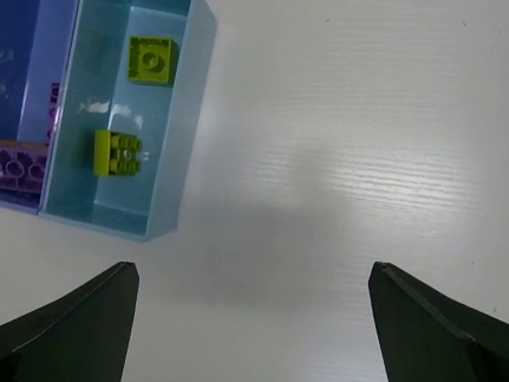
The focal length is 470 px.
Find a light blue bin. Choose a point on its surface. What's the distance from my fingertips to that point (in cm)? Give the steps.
Where the fingertips would meet: pixel (252, 272), depth: about 14.9 cm
Light blue bin: pixel (125, 4), depth: about 34.9 cm
Forward = object depth - fingertip depth = 34.9 - 14.9 = 20.0 cm
Right of the fingertips: about -10.0 cm
Down from the fingertips: about -17.3 cm
Total distance = sqrt(forward^2 + right^2 + down^2) = sqrt(20.0^2 + (-10.0)^2 + (-17.3)^2) = 28.3 cm
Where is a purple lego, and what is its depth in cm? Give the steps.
Position in the image: (1, 163)
Edges: (3, 188), (9, 140)
Apparent size = sqrt((9 - 3)^2 + (188 - 140)^2) = 48 px
Actual size: about 3.5 cm
Distance = focal length * actual size / apparent size = 470 * 3.5 / 48 = 34.3 cm
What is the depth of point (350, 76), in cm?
34.8
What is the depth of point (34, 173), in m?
0.333
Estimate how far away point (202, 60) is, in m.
0.336
